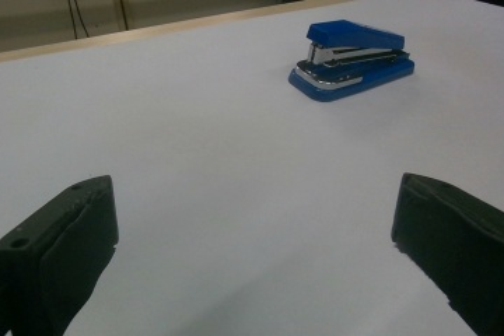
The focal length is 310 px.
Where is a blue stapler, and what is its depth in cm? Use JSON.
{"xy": [356, 59], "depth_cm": 28.8}
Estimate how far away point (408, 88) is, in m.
0.30
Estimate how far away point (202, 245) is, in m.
0.17
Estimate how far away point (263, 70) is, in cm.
32.4
